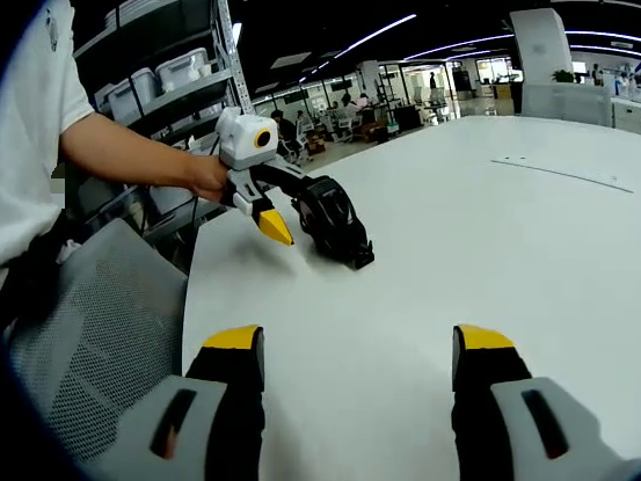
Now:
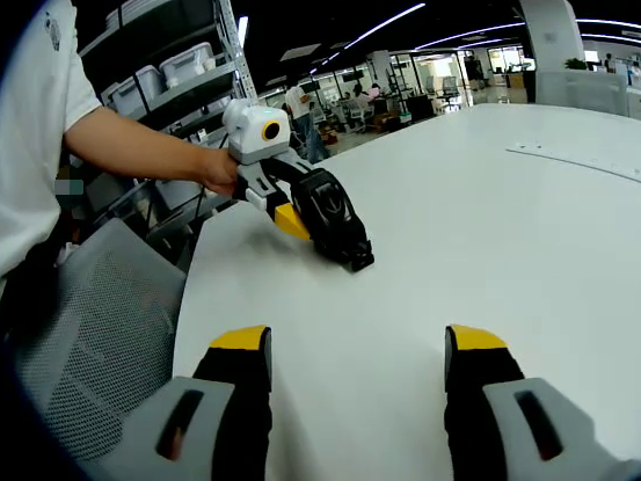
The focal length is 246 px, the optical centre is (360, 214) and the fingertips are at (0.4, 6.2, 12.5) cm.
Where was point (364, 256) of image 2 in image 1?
[366, 254]
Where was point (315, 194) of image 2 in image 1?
[322, 198]
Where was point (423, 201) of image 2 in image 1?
[417, 208]
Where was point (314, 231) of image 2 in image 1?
[318, 233]
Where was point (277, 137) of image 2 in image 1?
[268, 144]
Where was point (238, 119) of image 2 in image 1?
[231, 127]
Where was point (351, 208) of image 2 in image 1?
[353, 211]
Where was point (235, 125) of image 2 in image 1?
[229, 133]
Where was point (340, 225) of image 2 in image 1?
[343, 227]
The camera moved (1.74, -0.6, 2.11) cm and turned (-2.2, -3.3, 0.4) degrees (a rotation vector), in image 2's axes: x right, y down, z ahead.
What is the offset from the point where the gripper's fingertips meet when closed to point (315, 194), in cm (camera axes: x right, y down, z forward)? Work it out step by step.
Same point in image 1: (322, 198)
Lens distortion: small
With the camera's turn undone = (322, 198) rotated by (2.2, 3.3, -0.4) degrees = (336, 189)
Disparity in x = 336 - 315 = 21 px
Pixels from centre = 336 - 360 = -24 px
Depth = (focal length * move right - pixels from centre * move ahead) / disparity = (246 * 1.74 - (-24) * 2.11) / 21 = (428.04 - (-50.64)) / 21 = 478.68 / 21 = 22.8 cm
Right of the camera = (x - centre x) * depth / focal length = (315 - 360) * 22.8 / 246 = -4.2 cm
Down from the camera = (y - centre y) * depth / focal length = (194 - 214) * 22.8 / 246 = -1.9 cm
Offset = (right, down, depth) - fingertips = (-4.2, -1.9, 22.8) - (0.4, 6.2, 12.5) = (-4.6, -8.1, 10.3) cm
Between the fingers? no
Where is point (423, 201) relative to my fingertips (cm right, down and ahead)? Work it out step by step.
Same point in image 1: (417, 208)
Lens distortion: small
With the camera's turn undone = (417, 208) rotated by (2.2, 3.3, -0.4) degrees = (432, 198)
Disparity in x = 432 - 423 = 9 px, too small to triangulate
Depth ~ 30.6 cm
Right of the camera ~ 8.0 cm
Down from the camera ~ -1.6 cm
Offset = (right, down, depth) - fingertips = (8.0, -1.6, 30.6) - (0.4, 6.2, 12.5) = (7.6, -7.8, 18.1) cm
Between the fingers? no
